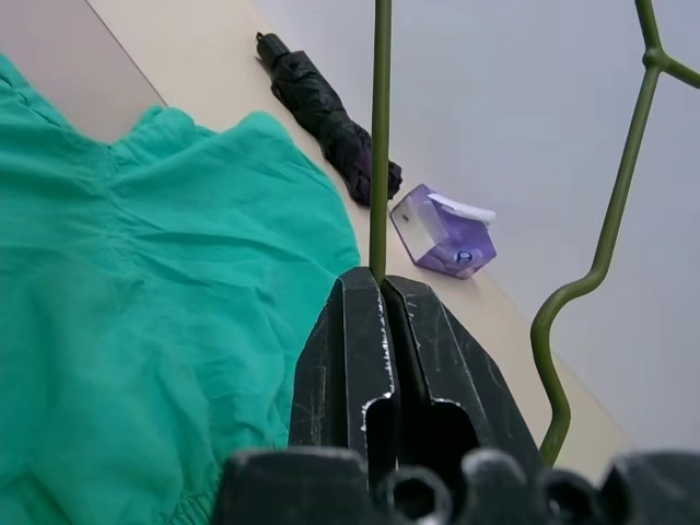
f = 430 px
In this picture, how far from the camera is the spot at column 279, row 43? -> 23.7 inches
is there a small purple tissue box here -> yes
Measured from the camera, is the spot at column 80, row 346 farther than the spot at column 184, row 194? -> no
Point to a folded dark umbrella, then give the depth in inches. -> column 329, row 127, 21.5 inches
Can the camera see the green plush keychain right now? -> no
